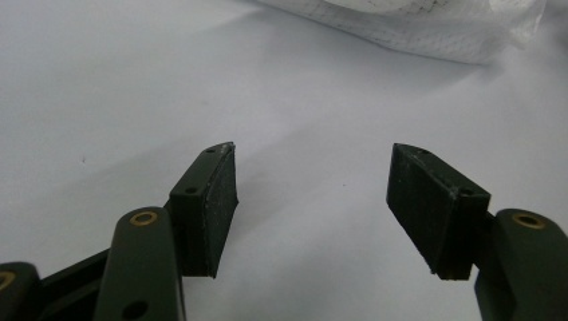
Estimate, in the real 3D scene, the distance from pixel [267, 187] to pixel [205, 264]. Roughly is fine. 69 mm
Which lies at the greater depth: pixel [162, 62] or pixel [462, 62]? Pixel [462, 62]
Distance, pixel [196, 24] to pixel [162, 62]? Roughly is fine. 33 mm
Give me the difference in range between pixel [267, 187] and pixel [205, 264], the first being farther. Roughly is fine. 66 mm
